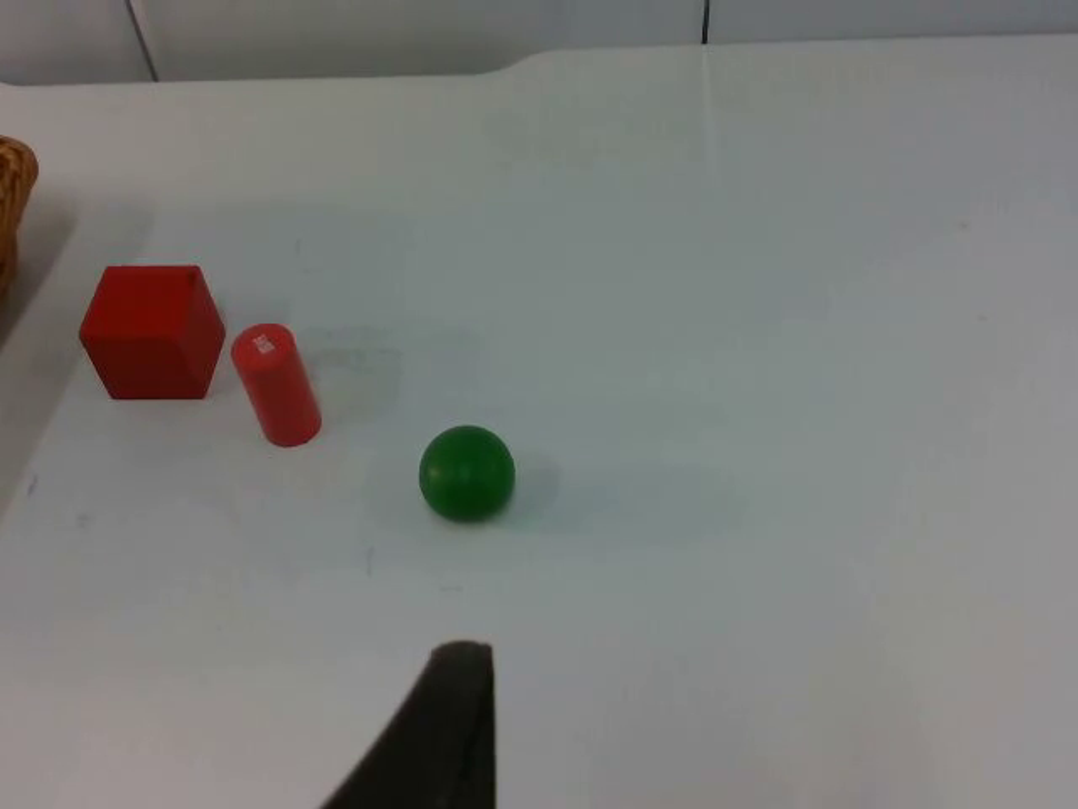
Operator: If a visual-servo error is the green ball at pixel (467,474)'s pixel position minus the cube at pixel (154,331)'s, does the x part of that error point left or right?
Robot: Right.
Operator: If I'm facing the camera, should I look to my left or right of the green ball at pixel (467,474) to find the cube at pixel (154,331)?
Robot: Right.
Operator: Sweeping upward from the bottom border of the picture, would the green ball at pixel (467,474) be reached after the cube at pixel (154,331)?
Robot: No.
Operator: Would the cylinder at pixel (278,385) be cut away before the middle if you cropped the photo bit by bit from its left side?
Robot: Yes.
